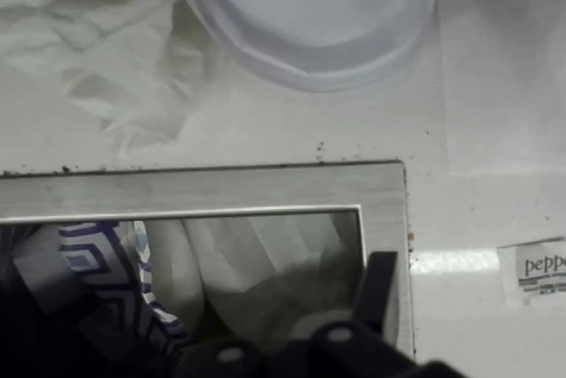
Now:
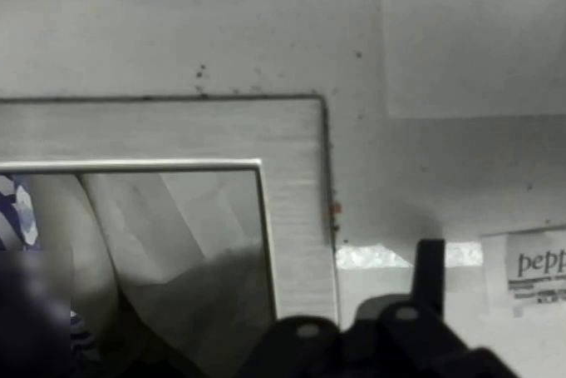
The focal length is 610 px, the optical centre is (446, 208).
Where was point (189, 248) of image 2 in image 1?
[263, 263]
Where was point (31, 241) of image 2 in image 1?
[145, 260]
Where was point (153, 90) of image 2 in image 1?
[288, 160]
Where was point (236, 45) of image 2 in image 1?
[345, 129]
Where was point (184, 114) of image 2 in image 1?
[309, 175]
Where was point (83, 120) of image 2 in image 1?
[241, 181]
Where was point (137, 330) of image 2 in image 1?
[215, 332]
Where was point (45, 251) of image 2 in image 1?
[154, 267]
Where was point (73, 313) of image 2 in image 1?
[175, 317]
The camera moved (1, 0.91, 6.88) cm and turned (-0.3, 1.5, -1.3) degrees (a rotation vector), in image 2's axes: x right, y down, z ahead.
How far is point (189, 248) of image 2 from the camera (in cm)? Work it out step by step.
Match in image 1: (263, 263)
Lens distortion: small
Without the rotation = (263, 263) rotated by (0.3, -1.5, 1.3) degrees = (244, 256)
Disparity in x = 244 − 189 = 55 px
Pixels from centre = 244 − 446 = -202 px
Depth = (focal length × move right − pixels from centre × move ahead) ÷ disparity = (610 × 1 − (-202) × 6.88) ÷ 55 = (610 − (-1389.76)) ÷ 55 = 1999.76 ÷ 55 = 36.4 cm
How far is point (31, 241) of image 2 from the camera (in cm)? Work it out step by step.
Match in image 1: (145, 260)
Lens distortion: small
Without the rotation = (145, 260) rotated by (0.3, -1.5, 1.3) degrees = (124, 250)
Disparity in x = 124 − 31 = 93 px
Pixels from centre = 124 − 446 = -322 px
Depth = (focal length × move right − pixels from centre × move ahead) ÷ disparity = (610 × 1 − (-322) × 6.88) ÷ 93 = (610 − (-2215.36)) ÷ 93 = 2825.36 ÷ 93 = 30.4 cm
